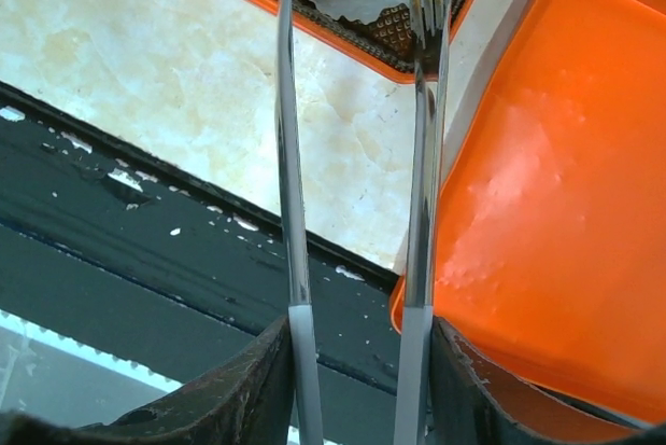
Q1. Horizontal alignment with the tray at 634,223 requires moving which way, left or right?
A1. It's right for the tray at 634,223.

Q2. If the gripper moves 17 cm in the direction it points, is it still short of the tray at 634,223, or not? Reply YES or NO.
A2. NO

